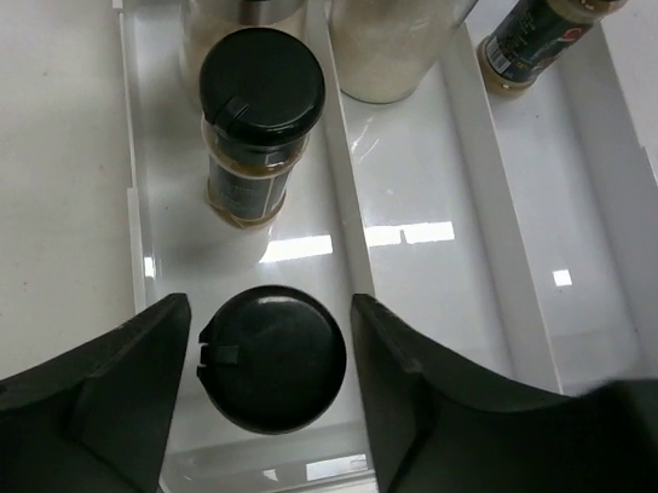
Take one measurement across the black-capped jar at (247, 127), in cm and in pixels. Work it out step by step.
True size ≈ 3.8 cm
Endpoints: (202, 131), (314, 123)
Apparent size = √((314 - 202)² + (131 - 123)²) = 112 px
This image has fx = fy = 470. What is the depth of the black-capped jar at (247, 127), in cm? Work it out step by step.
Depth = focal length · true size / apparent size = 470 · 3.8 / 112 = 15.9 cm
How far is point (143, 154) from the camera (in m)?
0.246
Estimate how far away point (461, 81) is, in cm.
26.9
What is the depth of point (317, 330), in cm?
12.6
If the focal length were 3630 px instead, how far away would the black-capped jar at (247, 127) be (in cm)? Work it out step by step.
Depth = focal length · true size / apparent size = 3630 · 3.8 / 112 = 123.2 cm
